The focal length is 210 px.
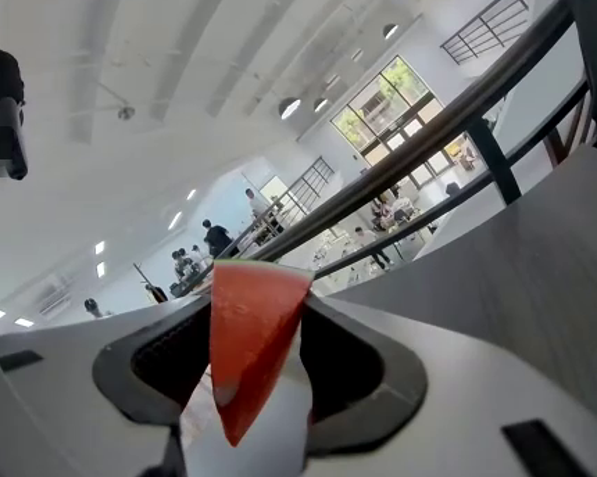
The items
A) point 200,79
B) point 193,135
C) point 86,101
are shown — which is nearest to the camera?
point 86,101

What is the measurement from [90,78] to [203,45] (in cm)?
171.0

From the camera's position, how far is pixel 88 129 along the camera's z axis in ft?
5.34

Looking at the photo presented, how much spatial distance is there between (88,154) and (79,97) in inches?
38.07

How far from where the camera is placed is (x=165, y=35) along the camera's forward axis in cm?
148.4

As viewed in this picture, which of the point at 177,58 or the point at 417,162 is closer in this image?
the point at 417,162

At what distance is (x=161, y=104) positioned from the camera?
2394 millimetres

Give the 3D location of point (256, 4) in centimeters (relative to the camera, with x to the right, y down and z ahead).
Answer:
(-47.8, -349.8, 194.7)

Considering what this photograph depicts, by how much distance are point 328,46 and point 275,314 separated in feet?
20.82

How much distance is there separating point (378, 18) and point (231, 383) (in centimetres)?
697.6

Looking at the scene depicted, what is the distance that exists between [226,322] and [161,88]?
143.11 inches

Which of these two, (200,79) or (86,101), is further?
(200,79)

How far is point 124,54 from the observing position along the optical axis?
1269 mm

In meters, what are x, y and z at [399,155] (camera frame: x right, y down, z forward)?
(0.282, -0.214, 0.534)

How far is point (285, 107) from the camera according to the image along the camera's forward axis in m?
3.39

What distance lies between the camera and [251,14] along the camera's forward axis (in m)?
2.08

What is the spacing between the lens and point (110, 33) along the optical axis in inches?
36.89

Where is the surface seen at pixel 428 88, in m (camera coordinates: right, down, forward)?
(4.052, -4.154, 4.884)

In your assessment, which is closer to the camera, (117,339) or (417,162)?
(117,339)

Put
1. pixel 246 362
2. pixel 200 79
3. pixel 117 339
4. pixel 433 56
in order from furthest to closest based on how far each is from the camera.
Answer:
pixel 433 56 > pixel 200 79 > pixel 246 362 > pixel 117 339

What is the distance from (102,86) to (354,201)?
291.8 cm

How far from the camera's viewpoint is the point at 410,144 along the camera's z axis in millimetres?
511

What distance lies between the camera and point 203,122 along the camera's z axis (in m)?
3.51
